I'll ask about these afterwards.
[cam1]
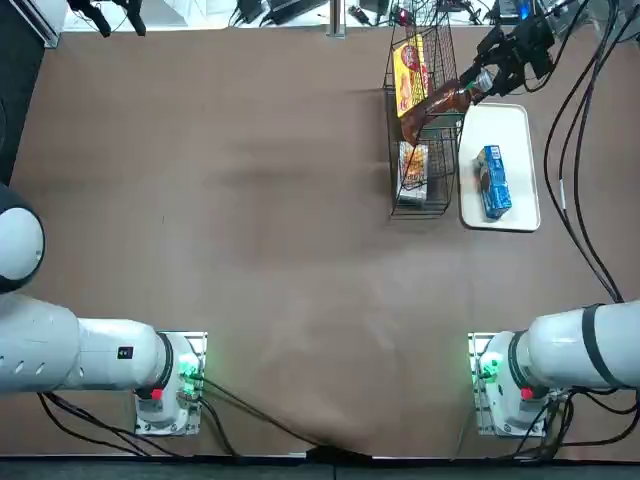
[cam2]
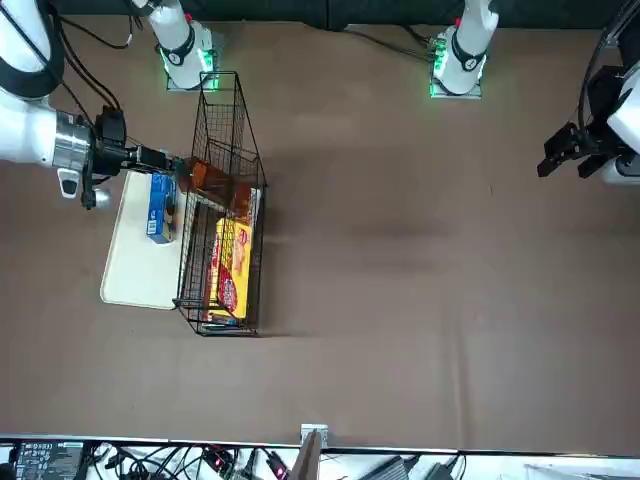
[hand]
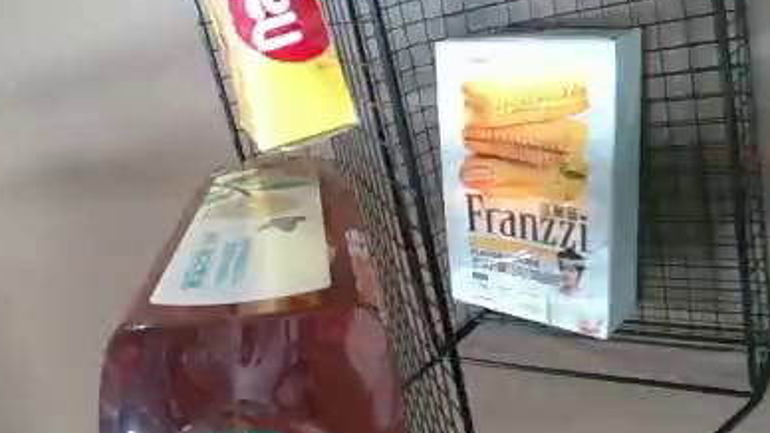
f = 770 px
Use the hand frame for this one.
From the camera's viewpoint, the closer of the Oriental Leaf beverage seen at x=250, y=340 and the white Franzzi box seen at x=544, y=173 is the Oriental Leaf beverage.
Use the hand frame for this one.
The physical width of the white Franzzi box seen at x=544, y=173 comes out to 0.102 m.
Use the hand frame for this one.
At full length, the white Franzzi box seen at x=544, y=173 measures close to 0.158 m.
